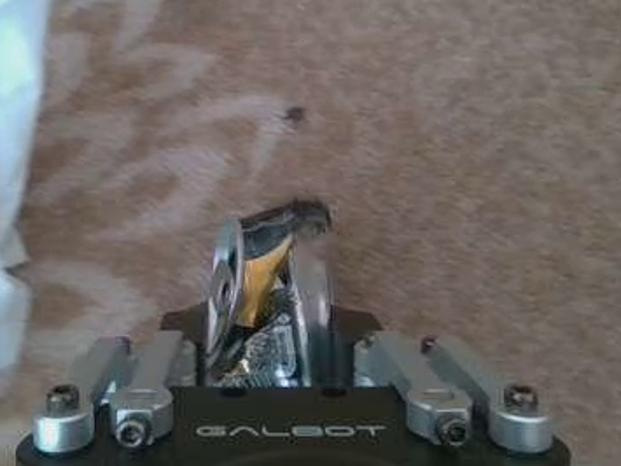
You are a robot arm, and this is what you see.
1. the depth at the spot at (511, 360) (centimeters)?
The spot at (511, 360) sits about 25.6 cm away.
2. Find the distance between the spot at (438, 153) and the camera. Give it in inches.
Estimated at 11.3 in.
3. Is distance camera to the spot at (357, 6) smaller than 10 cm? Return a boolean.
false
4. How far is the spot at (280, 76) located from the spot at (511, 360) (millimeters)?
roughly 146 mm
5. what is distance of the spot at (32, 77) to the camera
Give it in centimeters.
Looks like 23.9 cm.
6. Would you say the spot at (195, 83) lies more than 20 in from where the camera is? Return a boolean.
false
